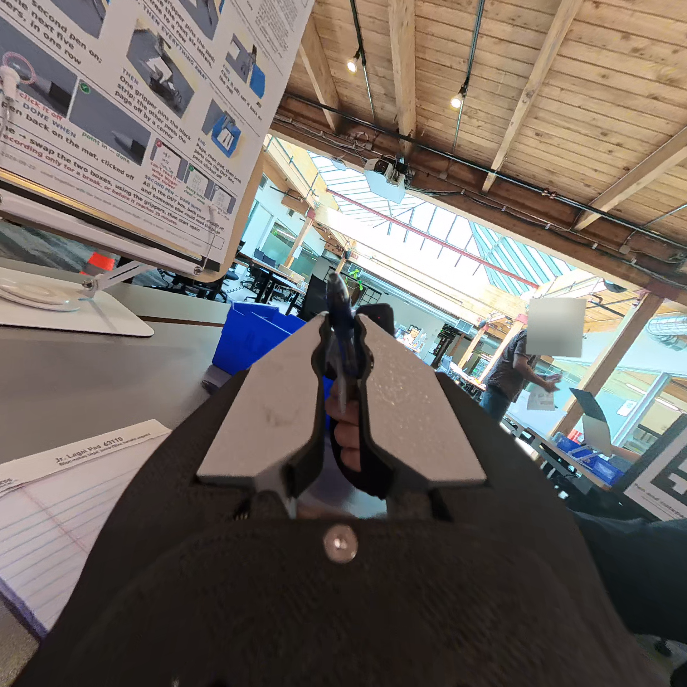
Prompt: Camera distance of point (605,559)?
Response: 33.3 cm.

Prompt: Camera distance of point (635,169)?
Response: 281.2 cm.

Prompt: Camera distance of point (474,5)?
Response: 228.0 cm.

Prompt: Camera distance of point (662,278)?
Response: 348.3 cm.

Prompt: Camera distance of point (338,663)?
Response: 3.8 cm.

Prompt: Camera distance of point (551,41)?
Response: 204.6 cm.

